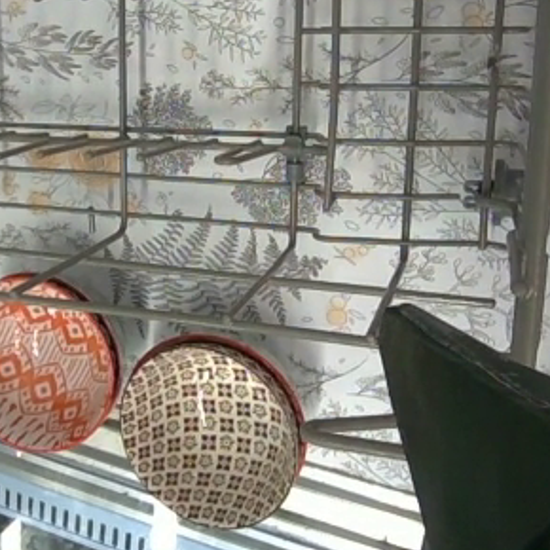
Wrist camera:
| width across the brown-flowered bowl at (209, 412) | 12 centimetres. |
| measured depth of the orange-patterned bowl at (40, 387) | 53 centimetres. |
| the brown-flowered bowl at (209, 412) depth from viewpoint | 44 centimetres. |
